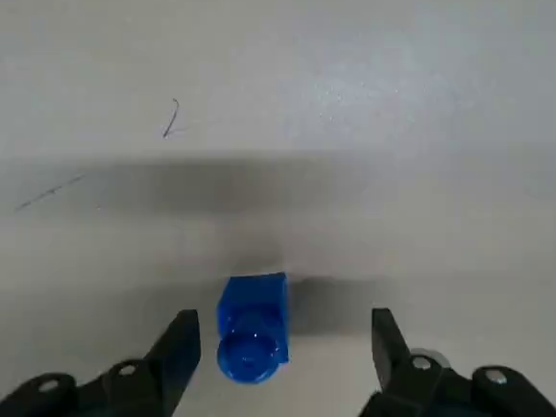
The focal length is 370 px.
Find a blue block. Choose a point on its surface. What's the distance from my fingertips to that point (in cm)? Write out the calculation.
Where the fingertips would meet: at (288, 318), depth ≈ 15.6 cm
Blue block: at (252, 326), depth ≈ 15.0 cm
Ahead = object depth − fingertip depth = 15.0 − 15.6 = -0.6 cm
Right of the fingertips ≈ -1.4 cm
Down from the fingertips ≈ 0.1 cm
Straight-line distance = √(ahead² + right² + down²) = √((-0.6)² + (-1.4)² + 0.1²) = 1.5 cm
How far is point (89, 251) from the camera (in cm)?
19.6
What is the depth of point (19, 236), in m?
0.194
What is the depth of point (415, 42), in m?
0.188
